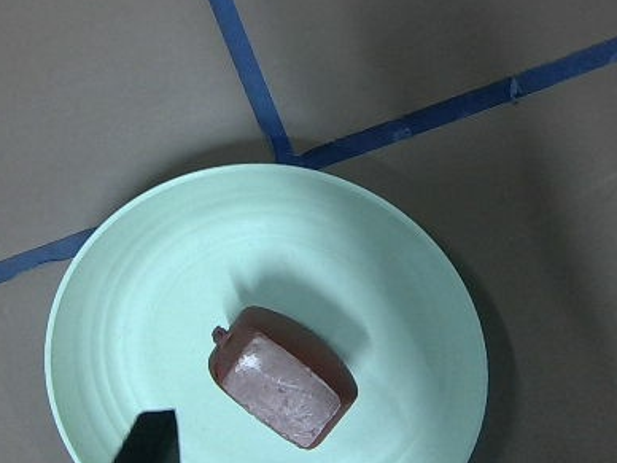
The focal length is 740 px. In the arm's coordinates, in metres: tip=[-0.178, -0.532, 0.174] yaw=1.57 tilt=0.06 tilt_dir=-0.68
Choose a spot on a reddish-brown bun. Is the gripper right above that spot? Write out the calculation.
Reddish-brown bun: at (285, 379)
Where the gripper would land: (387, 234)
Offset right in the image ≈ -0.043 m
Offset up in the image ≈ -0.055 m
Image right, in the arm's axes = (cos(yaw), sin(yaw)) = (cos(1.57), sin(1.57)) = (0.001, 1.000)
Image up, in the arm's axes = (-sin(yaw), cos(yaw)) = (-1.000, 0.001)
Move = offset right × image right + offset up × image up = -0.043 × (0.001, 1.000) + (-0.055) × (-1.000, 0.001) = (0.055, -0.043) m
Goal = tip + move = (-0.178, -0.532) + (0.055, -0.043) = (-0.123, -0.575) m
Length of the move = √(0.055² + (-0.043)²) = 0.070 m
Lined up (within 0.02 m)? 0.070 ≥ 0.02, so no
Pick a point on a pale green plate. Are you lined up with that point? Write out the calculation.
Pale green plate: at (145, 304)
Where the gripper would land: (387, 234)
Offset right in the image ≈ -0.114 m
Offset up in the image ≈ -0.037 m
Image right, in the arm's axes = (cos(yaw), sin(yaw)) = (cos(1.57), sin(1.57)) = (0.001, 1.000)
Image up, in the arm's axes = (-sin(yaw), cos(yaw)) = (-1.000, 0.001)
Move = offset right × image right + offset up × image up = -0.114 × (0.001, 1.000) + (-0.037) × (-1.000, 0.001) = (0.037, -0.114) m
Goal = tip + move = (-0.178, -0.532) + (0.037, -0.114) = (-0.141, -0.646) m
Length of the move = √(0.037² + (-0.114)²) = 0.120 m
Lined up (within 0.02 m)? 0.120 ≥ 0.02, so no
